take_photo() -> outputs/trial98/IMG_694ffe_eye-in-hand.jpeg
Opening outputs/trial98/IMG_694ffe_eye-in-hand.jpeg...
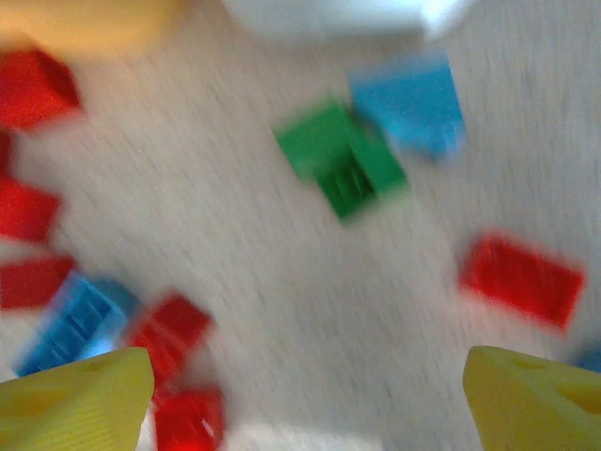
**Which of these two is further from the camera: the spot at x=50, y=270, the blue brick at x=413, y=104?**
spot at x=50, y=270

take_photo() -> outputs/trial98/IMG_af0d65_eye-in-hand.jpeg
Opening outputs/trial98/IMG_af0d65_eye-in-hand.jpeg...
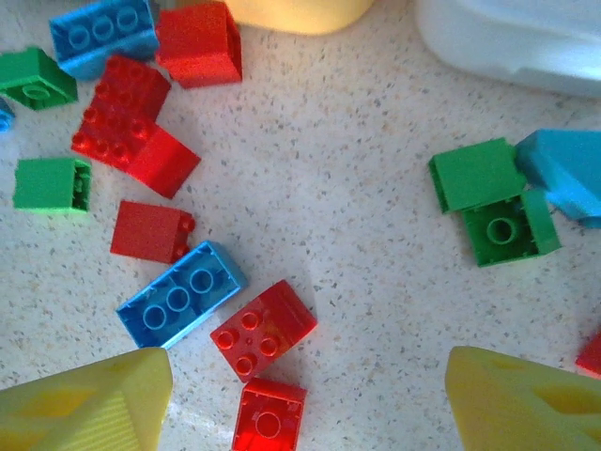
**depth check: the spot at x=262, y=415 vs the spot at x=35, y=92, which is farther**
spot at x=35, y=92

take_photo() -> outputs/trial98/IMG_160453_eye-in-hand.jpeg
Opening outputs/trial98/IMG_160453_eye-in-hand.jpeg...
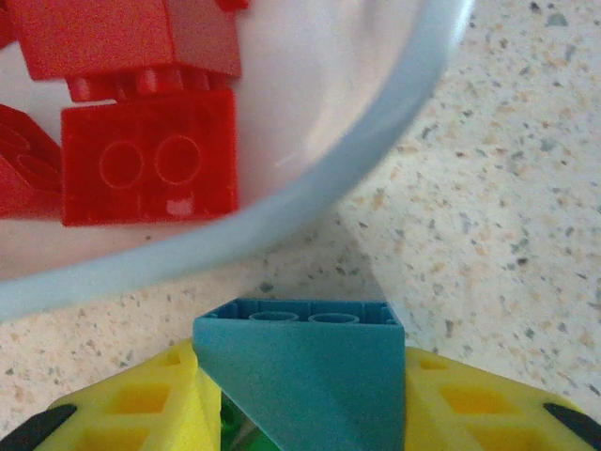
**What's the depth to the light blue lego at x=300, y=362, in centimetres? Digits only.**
7.9

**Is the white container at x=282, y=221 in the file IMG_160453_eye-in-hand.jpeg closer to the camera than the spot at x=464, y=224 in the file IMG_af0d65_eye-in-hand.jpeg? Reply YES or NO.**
YES.

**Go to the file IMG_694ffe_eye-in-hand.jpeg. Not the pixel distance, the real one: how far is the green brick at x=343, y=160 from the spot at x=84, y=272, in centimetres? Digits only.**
16.6

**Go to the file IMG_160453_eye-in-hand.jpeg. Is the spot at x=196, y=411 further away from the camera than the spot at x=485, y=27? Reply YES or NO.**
NO.

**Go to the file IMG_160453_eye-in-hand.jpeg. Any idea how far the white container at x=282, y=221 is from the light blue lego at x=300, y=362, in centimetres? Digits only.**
4.6

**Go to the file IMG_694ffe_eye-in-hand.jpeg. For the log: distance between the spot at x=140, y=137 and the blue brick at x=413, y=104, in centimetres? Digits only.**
15.8

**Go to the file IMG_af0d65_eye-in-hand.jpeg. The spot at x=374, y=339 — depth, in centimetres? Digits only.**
20.2

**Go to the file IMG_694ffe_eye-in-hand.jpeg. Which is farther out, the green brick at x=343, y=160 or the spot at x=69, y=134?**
spot at x=69, y=134

